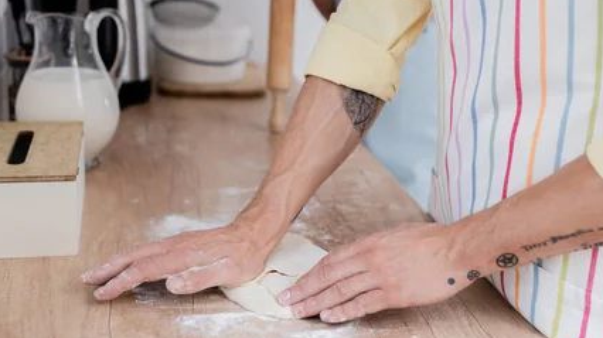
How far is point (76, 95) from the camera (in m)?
1.137
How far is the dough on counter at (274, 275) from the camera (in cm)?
82.1
